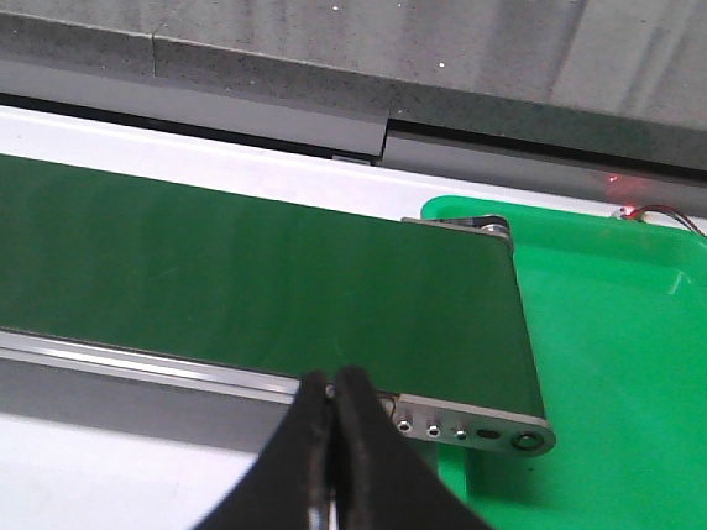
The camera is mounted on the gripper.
Q1. how far apart point <681, 345> and point <663, 286>
[centimeters] Leave out the unit.
A1. 7.1

Q2. Which is at a greater distance from the camera, point <644, 383> or point <388, 321>?
A2. point <644, 383>

Q3. How far from the camera would you say point <356, 491> is in centimeters? Leave out the unit.
A3. 7.5

Q4. Tell me how far into the scene point <392, 61> sits, measured from the camera. [centimeters] Leave out the unit.
A4. 57.8

Q5. Measured from the camera, is point <681, 345> farther than point <56, 284>? Yes or no?
A5. yes

